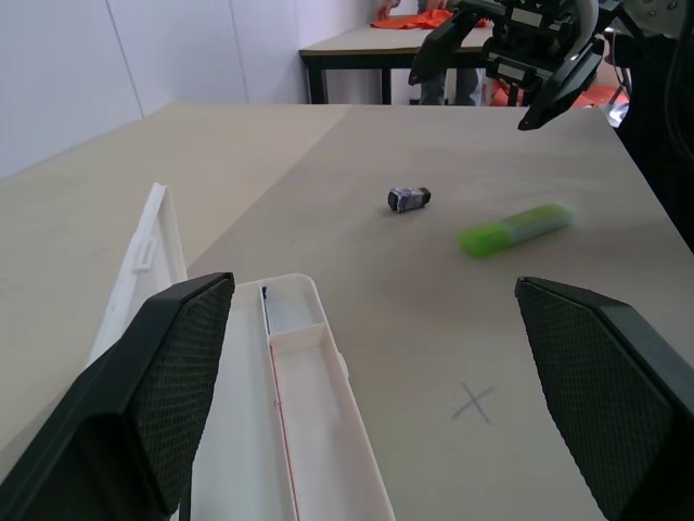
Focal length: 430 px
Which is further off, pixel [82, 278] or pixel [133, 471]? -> pixel [82, 278]
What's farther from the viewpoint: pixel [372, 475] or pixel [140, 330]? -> pixel [372, 475]
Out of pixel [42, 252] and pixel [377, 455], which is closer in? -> pixel [377, 455]
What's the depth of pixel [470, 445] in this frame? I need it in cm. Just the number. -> 19.1
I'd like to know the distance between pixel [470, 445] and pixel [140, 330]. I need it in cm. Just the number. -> 16.8
